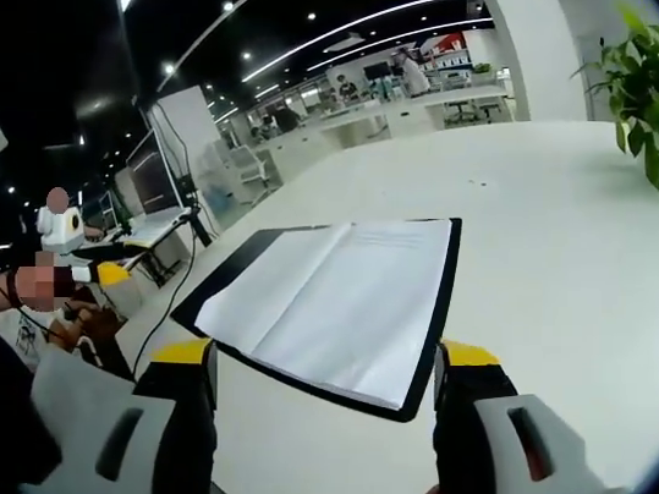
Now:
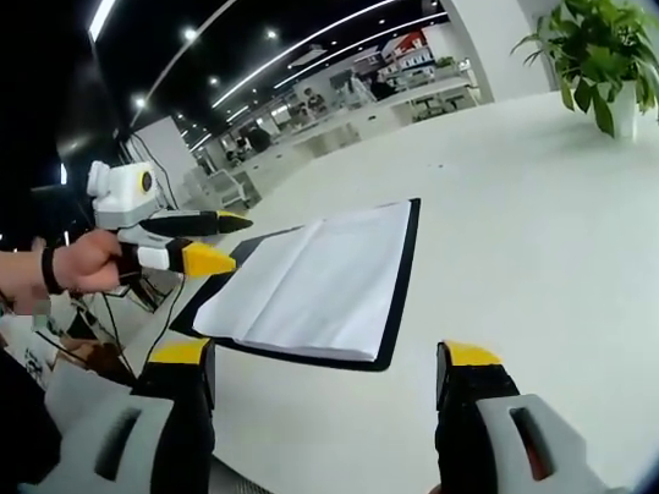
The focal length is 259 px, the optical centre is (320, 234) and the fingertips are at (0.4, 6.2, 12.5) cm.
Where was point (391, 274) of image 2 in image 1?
[427, 311]
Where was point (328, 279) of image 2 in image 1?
[356, 302]
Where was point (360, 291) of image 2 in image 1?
[391, 325]
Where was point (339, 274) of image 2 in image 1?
[369, 298]
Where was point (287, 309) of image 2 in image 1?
[304, 330]
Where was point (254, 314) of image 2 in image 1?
[265, 327]
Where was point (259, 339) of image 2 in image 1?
[269, 358]
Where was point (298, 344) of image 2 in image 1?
[315, 377]
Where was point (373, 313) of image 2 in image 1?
[404, 359]
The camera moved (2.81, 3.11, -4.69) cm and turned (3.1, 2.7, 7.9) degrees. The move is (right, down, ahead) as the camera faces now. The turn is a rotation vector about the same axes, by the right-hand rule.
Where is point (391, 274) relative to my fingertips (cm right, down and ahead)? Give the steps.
Match in image 1: (427, 311)
Lens distortion: too large to triangulate
Depth ≈ 29.7 cm
Right of the camera ≈ 8.5 cm
Down from the camera ≈ 4.7 cm
From the fingertips = (right, down, depth) − fingertips = (8.5, 4.7, 29.7) − (0.4, 6.2, 12.5) = (8.1, -1.5, 17.2) cm
If I closed now, would that point be between the fingertips? no
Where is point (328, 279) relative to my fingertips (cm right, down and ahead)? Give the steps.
Match in image 1: (356, 302)
Lens distortion: small
Corrected for the turn = (356, 302) rotated by (-3.1, -2.7, -7.9) degrees = (354, 312)
Parallax in y = 312 − 279 = 33 px
Pixels from centre = 312 − 234 = 78 px
Depth = (focal length × move down − pixels from centre × move ahead) ÷ parallax = (259 × 3.11 − 78 × (-4.69)) ÷ 33 = (805.49 − (-365.82)) ÷ 33 = 1171.31 ÷ 33 = 35.5 cm
Right of the camera = (x − centre x) × depth ÷ focal length = (328 − 320) × 35.5 ÷ 259 = 1.1 cm
Down from the camera = (y − centre y) × depth ÷ focal length = (279 − 234) × 35.5 ÷ 259 = 6.2 cm
From the fingertips = (right, down, depth) − fingertips = (1.1, 6.2, 35.5) − (0.4, 6.2, 12.5) = (0.7, 0.0, 23.0) cm
If I closed now, would that point be between the fingertips? no
